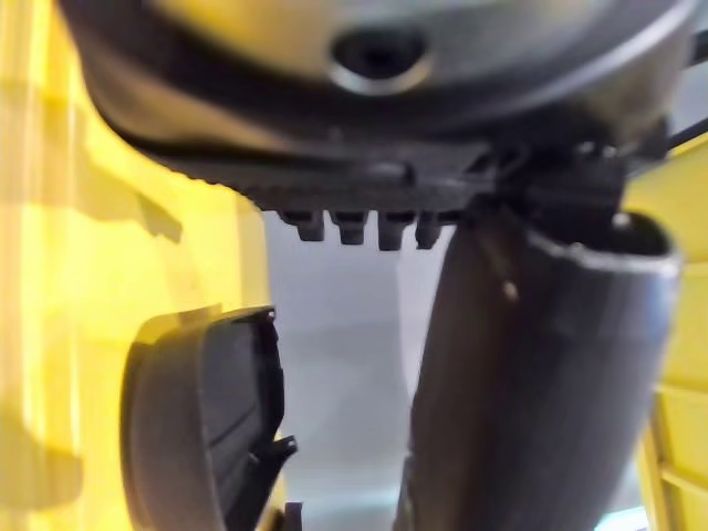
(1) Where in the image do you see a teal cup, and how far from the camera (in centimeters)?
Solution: not in the image
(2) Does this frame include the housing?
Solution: yes
